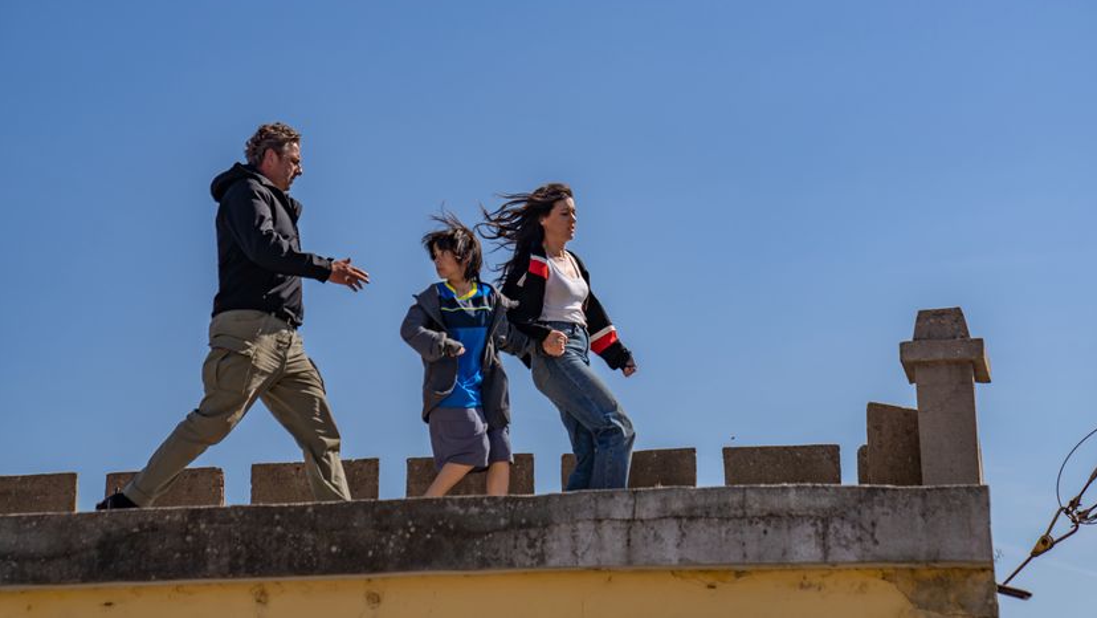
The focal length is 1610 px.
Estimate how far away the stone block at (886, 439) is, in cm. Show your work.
Edges: (889, 404), (889, 485)
True size ~ 37.1 cm
Size in pixels = 485 - 404 = 81 px
Distance = focal length * true size / size in pixels = 1610 * 37.1 / 81 = 737.4 cm
